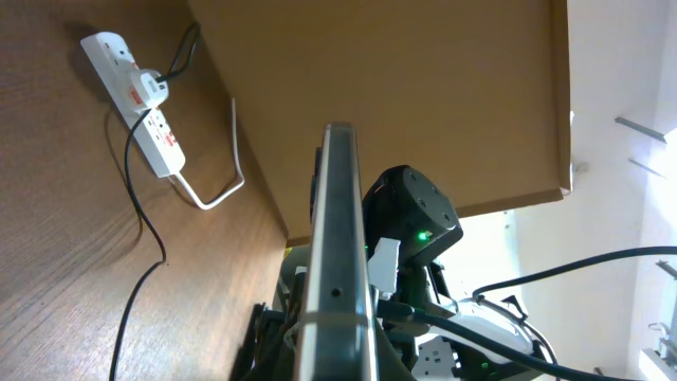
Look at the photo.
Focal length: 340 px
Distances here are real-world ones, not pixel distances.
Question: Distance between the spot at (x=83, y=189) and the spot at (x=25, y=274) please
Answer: 4.4 inches

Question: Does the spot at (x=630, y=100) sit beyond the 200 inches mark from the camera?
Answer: No.

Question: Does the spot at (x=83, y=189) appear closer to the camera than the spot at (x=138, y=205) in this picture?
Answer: Yes.

